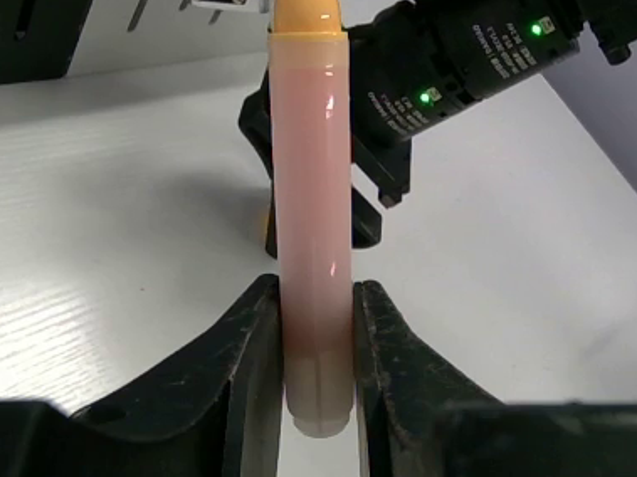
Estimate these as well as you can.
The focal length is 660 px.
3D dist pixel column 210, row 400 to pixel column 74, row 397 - 23.6 centimetres
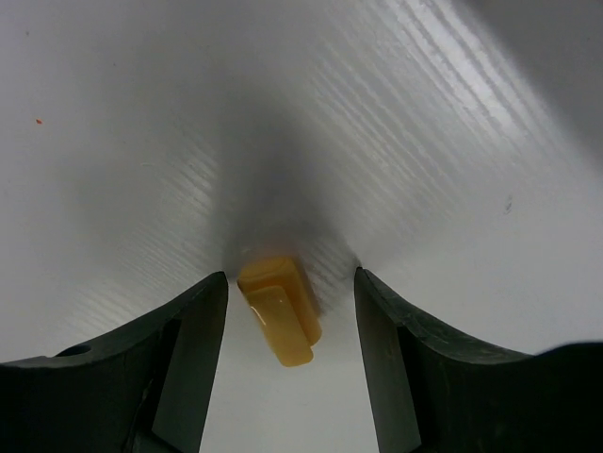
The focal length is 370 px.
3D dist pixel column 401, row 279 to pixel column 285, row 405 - 9.8 centimetres
